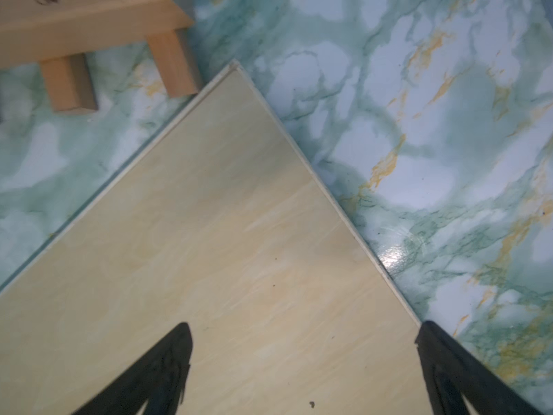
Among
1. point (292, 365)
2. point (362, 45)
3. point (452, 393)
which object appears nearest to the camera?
point (452, 393)

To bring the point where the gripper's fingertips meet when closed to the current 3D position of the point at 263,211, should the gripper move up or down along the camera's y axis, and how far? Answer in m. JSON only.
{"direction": "up", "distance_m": 0.047}

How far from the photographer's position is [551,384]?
155mm

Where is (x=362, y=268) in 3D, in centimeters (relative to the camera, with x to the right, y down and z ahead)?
(5.8, 3.8, 15.1)

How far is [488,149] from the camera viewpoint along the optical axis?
0.447ft

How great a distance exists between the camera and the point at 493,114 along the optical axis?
5.23 inches

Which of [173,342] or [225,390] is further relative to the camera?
[225,390]

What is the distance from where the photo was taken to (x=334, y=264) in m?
0.154

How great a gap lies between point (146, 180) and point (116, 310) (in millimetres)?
95

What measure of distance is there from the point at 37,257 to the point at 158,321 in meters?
0.097

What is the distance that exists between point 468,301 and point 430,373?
0.110 metres

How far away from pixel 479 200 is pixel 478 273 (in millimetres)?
48

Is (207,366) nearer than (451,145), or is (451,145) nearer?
(451,145)

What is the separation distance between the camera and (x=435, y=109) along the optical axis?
0.137 m

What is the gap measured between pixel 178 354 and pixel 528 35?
0.798ft

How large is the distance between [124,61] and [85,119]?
0.047m

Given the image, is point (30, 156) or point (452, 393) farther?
point (30, 156)

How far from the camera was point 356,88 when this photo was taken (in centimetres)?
14.0

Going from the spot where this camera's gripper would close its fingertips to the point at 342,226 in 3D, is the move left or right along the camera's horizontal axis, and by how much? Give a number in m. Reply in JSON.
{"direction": "right", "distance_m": 0.034}

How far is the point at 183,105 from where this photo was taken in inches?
6.25

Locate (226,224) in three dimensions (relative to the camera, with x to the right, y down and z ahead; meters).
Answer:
(-0.033, 0.011, 0.161)

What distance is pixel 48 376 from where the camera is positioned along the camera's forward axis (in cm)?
20.6

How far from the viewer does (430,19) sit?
0.424ft

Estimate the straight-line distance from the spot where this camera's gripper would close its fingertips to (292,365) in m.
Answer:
0.097

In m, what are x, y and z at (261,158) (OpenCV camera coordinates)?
(-0.008, -0.029, 0.148)

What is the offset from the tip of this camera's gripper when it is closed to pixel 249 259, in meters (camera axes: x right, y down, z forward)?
(-0.028, -0.016, 0.067)

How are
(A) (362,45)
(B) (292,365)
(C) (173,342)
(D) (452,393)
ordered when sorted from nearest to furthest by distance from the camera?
(D) (452,393) < (C) (173,342) < (A) (362,45) < (B) (292,365)
